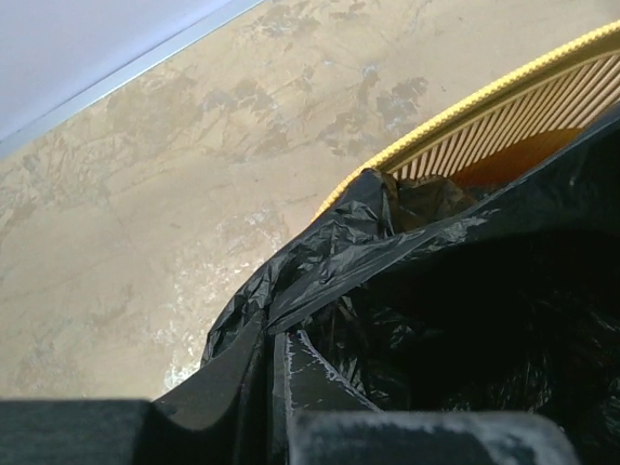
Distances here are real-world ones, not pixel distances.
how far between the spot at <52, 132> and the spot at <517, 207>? 571 millimeters
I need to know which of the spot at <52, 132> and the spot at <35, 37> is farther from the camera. the spot at <52, 132>
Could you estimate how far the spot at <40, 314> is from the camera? 529 millimeters
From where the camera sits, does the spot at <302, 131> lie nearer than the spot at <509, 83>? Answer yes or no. no
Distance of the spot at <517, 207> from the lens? 159 millimeters
